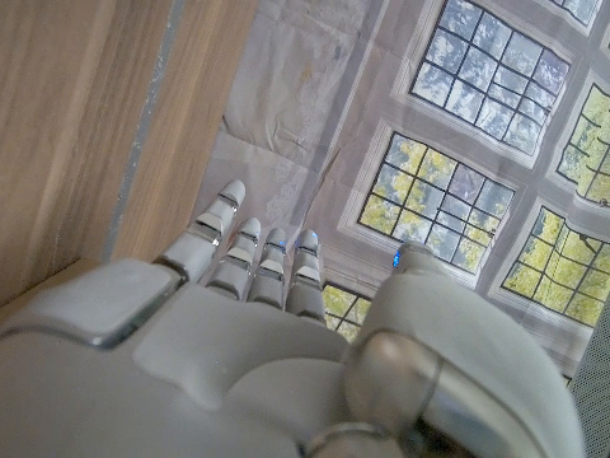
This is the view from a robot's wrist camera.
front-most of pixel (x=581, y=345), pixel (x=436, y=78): Pixel (x=436, y=78).
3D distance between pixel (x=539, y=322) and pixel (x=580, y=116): 38.6 cm.
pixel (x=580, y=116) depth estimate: 58.9 cm.
